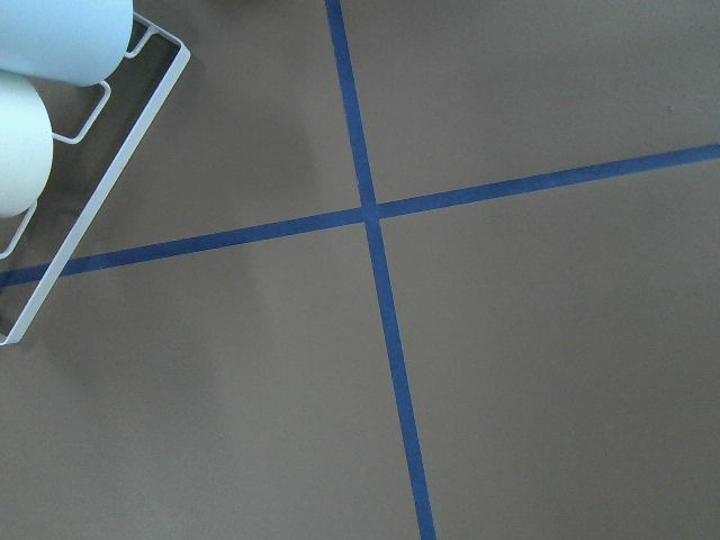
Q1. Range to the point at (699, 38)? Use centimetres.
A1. 34.2

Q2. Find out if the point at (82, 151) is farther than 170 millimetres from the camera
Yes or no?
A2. Yes.

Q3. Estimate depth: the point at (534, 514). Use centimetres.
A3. 33.9

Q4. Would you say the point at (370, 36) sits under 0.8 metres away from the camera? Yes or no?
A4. Yes.

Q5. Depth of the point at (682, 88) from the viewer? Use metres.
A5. 0.341

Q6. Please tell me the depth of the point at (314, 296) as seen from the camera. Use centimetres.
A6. 34.3

